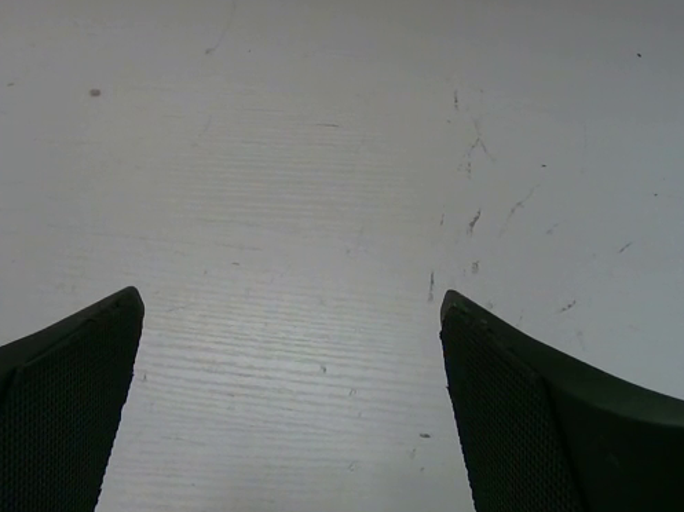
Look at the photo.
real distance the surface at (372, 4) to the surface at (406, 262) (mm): 186
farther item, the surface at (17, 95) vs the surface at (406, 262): surface at (17, 95)
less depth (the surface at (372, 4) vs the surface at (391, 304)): surface at (391, 304)
